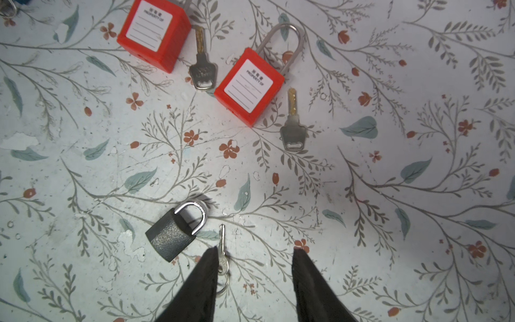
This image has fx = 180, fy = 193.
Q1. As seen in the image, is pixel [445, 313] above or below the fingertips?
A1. Below

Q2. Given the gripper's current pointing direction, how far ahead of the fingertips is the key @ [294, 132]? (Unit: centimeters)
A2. 9.1 centimeters

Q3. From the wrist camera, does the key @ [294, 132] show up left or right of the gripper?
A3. Right

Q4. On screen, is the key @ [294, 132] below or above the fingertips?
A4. Above

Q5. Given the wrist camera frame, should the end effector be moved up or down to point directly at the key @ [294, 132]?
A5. Up

